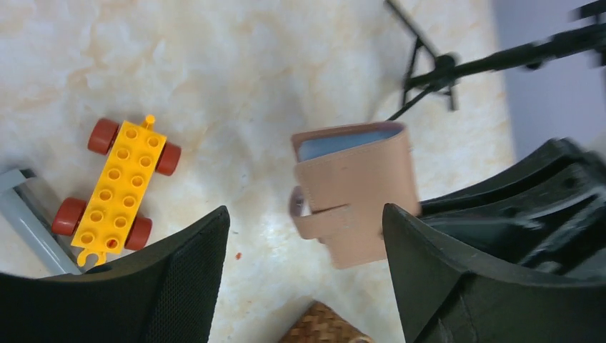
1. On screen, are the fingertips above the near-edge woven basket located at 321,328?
Yes.
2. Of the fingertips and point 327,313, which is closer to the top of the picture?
The fingertips.
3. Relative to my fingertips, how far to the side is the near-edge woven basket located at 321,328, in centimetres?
1.3 cm right.
